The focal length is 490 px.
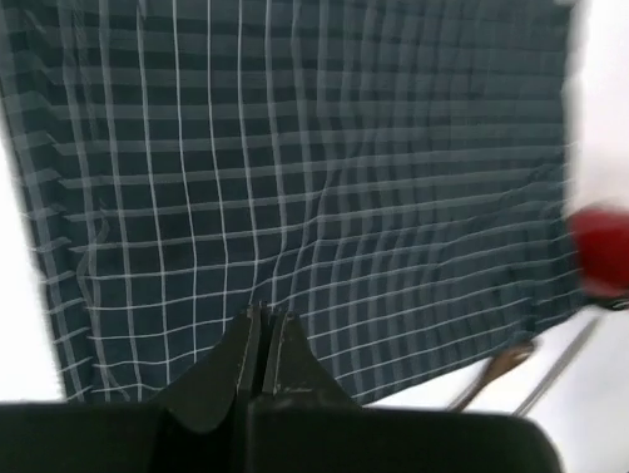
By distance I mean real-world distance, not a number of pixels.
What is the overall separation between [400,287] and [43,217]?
238 mm

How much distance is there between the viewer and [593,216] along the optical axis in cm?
47.1

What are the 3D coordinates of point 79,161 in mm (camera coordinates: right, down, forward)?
(-113, -36, 232)

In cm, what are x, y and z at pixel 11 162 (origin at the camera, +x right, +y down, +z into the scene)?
(-13.8, -3.4, 21.8)

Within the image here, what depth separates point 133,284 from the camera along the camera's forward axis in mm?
252

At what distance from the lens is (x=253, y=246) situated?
28.7 centimetres

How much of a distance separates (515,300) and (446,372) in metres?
0.09

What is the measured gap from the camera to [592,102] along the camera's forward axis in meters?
0.46

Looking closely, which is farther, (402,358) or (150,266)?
(402,358)

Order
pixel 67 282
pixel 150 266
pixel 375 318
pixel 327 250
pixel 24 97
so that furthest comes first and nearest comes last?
pixel 375 318
pixel 327 250
pixel 150 266
pixel 67 282
pixel 24 97

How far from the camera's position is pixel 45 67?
21.7cm

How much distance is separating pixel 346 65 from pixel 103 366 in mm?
219

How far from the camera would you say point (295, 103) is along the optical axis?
0.28 meters

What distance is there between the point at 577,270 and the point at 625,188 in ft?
0.44

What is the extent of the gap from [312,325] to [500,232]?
19.0 cm

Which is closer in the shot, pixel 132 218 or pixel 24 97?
pixel 24 97

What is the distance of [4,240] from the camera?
8.73 inches

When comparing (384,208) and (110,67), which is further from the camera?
(384,208)

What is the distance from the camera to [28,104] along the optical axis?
0.22 m

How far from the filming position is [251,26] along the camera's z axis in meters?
0.26

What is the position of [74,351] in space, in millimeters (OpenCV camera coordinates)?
(-123, 59, 243)

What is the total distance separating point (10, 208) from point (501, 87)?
337mm

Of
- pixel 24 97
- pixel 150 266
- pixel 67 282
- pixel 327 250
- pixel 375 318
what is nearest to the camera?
pixel 24 97
